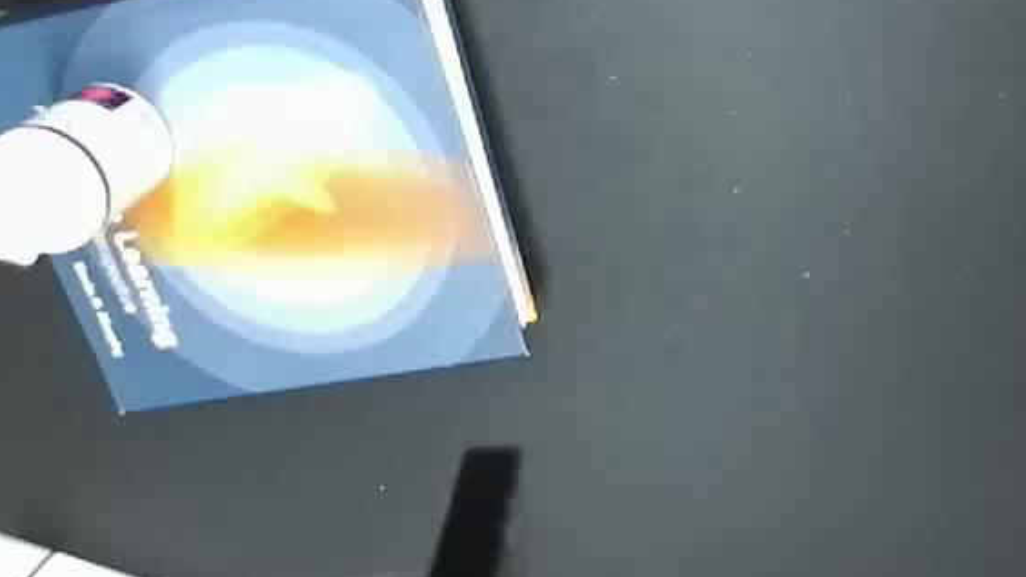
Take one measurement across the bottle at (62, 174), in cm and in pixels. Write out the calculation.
Actual size ~ 5.7 cm
Opposite edges: (31, 119), (98, 236)
Size in the image = sqrt((98 - 31)**2 + (236 - 119)**2) = 135 px
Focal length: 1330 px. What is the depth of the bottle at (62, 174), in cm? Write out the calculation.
Distance from the camera = focal length * actual size / size in the image = 1330 * 5.7 / 135 = 56.2 cm
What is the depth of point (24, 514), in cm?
83.3
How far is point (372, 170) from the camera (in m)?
0.638
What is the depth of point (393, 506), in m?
0.785
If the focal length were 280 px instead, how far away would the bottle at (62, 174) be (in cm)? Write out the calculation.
Distance from the camera = focal length * actual size / size in the image = 280 * 5.7 / 135 = 11.8 cm
